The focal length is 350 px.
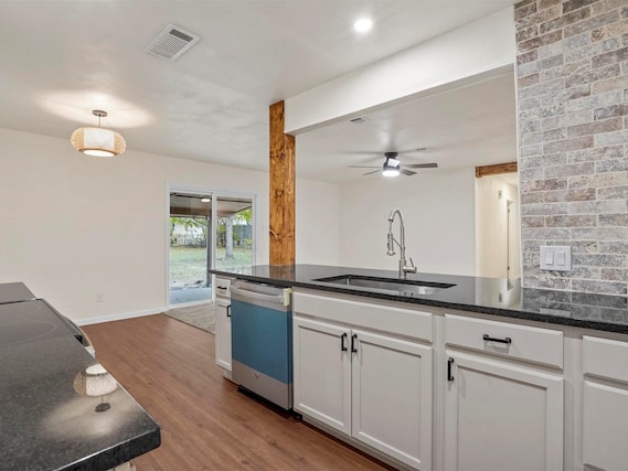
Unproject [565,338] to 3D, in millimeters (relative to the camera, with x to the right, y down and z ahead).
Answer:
(909, 372, 1309)

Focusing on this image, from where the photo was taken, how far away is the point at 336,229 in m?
8.45

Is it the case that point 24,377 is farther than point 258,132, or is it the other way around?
point 258,132

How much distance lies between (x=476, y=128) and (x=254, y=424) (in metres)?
3.78

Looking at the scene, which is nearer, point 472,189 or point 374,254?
point 472,189

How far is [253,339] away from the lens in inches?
97.8

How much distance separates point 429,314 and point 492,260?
5.98 meters

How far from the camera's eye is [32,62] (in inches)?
97.8

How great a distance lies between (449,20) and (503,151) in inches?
144

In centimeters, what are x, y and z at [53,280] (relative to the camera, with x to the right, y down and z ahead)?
(-331, 58, 433)

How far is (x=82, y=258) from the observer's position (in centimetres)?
456

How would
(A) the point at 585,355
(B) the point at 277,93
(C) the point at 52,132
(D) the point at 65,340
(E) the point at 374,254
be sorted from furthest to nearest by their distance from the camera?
1. (E) the point at 374,254
2. (C) the point at 52,132
3. (B) the point at 277,93
4. (A) the point at 585,355
5. (D) the point at 65,340

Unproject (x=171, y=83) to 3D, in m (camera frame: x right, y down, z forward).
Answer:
(-1.19, -1.27, 2.87)

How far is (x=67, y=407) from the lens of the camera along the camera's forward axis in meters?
0.63

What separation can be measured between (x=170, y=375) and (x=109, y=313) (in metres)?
2.45

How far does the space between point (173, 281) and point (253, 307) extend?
3714 mm

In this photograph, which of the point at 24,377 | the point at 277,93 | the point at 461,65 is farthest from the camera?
the point at 277,93

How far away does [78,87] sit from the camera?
9.57 feet

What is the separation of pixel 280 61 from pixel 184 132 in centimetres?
210

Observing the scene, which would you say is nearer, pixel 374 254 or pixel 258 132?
pixel 258 132

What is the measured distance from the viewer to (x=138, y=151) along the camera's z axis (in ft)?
16.6

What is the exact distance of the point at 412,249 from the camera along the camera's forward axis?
7073 mm

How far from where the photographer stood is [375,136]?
4394mm
